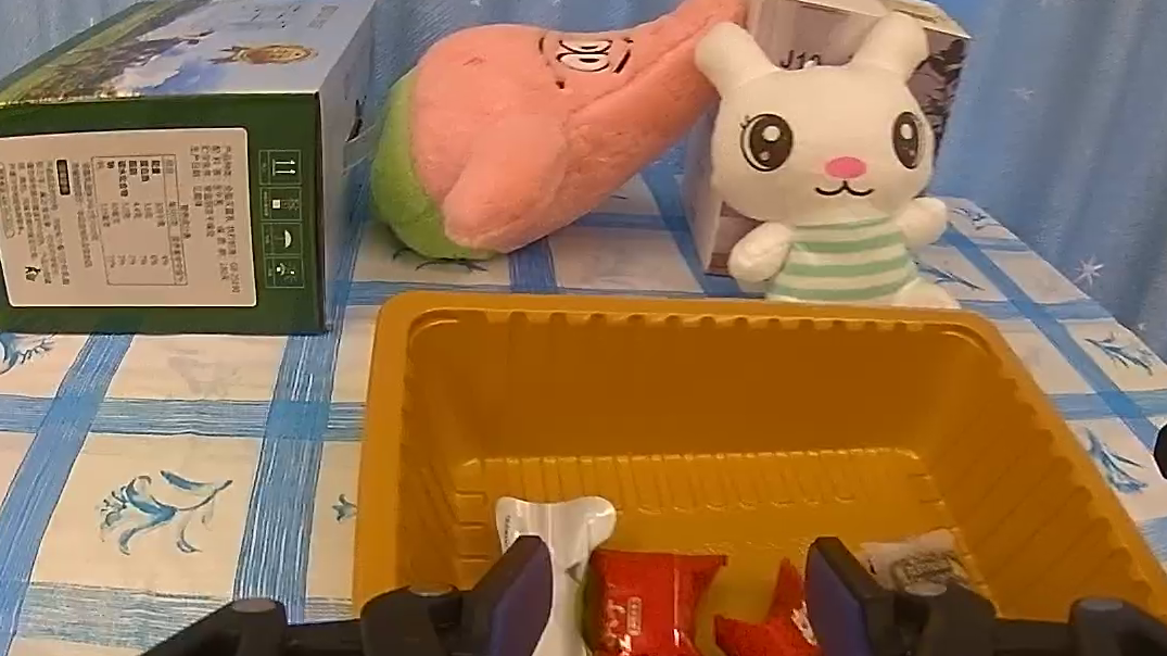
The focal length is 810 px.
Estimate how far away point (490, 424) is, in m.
0.33
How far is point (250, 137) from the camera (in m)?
0.32
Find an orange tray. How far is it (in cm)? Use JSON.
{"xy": [748, 431], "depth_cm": 35.9}
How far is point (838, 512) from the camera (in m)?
0.35
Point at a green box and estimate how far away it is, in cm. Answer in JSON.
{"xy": [157, 177], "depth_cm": 31.7}
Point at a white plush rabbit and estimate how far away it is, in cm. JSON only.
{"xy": [821, 152], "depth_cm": 39.6}
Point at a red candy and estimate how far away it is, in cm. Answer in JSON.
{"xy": [646, 593], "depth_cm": 26.1}
